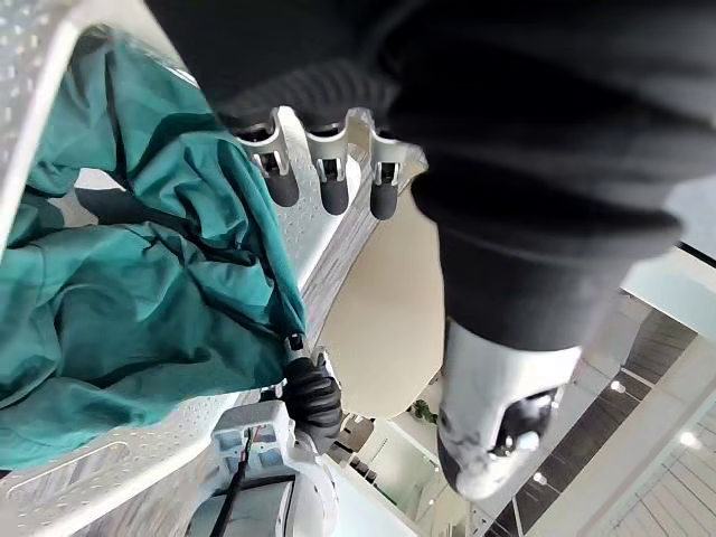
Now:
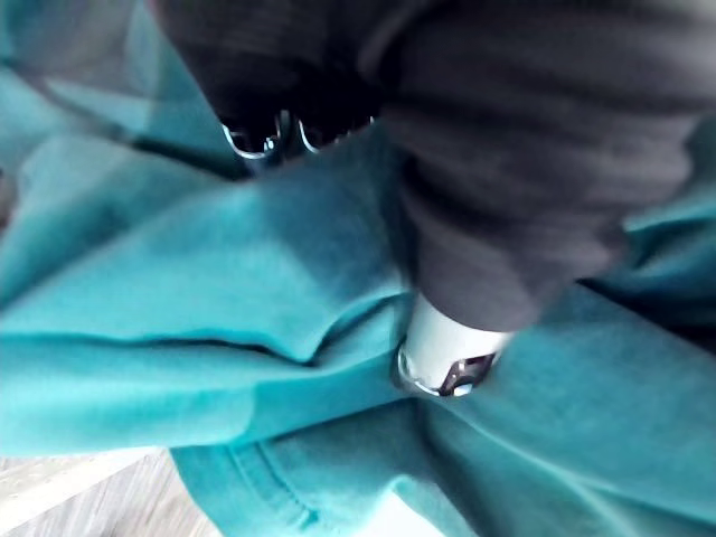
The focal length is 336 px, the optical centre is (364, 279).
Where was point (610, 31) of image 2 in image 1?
on the gripper
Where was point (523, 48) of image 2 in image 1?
on the gripper
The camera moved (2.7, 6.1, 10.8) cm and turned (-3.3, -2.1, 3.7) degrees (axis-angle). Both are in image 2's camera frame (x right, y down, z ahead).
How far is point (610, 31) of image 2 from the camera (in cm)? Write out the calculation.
Same point in image 1: it moves with the camera, so can't triangulate
Estimated depth ≈ 3.7 cm
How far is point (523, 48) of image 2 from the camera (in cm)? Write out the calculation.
Same point in image 1: it moves with the camera, so can't triangulate
Estimated depth ≈ 4.0 cm
